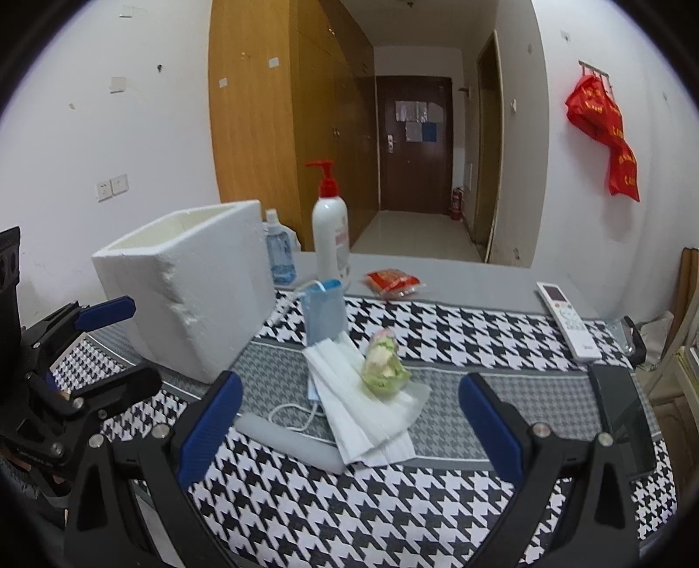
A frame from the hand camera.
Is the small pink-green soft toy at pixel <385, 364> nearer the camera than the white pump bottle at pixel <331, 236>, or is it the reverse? The small pink-green soft toy
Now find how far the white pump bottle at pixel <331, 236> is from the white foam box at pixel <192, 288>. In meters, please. About 0.197 meters
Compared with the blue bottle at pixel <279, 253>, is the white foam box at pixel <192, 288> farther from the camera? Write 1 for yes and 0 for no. 0
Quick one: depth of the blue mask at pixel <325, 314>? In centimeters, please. About 26.0 centimeters
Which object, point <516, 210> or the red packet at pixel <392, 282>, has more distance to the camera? Point <516, 210>
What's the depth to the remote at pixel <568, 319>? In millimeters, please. About 287 millimeters
